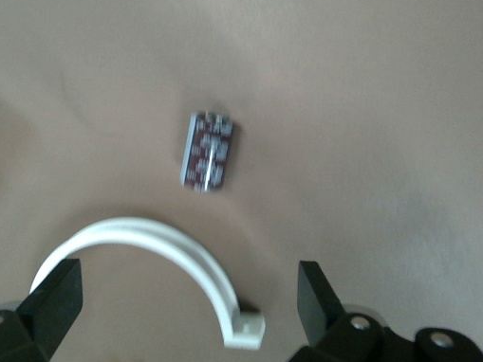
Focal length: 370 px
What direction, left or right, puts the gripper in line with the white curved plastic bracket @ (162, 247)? The white curved plastic bracket @ (162, 247)? left.
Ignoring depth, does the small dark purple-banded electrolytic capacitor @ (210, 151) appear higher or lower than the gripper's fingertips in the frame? The small dark purple-banded electrolytic capacitor @ (210, 151) is higher in the frame.
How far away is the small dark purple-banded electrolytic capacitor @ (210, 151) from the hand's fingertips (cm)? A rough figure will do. roughly 9 centimeters
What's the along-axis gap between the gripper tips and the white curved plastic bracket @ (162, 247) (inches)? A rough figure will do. Around 3 inches forward.
